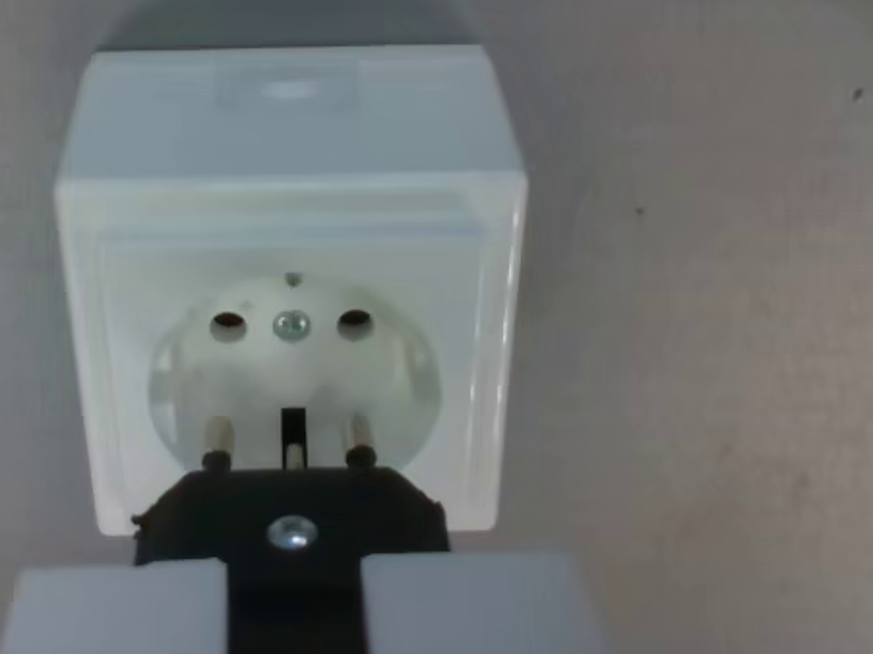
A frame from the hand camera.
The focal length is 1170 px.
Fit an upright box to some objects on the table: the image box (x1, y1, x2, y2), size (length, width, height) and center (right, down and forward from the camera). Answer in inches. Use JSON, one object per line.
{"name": "white power socket", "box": [56, 46, 527, 534], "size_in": [2.3, 2.2, 2.0], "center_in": [-0.9, -0.3, 7.0]}

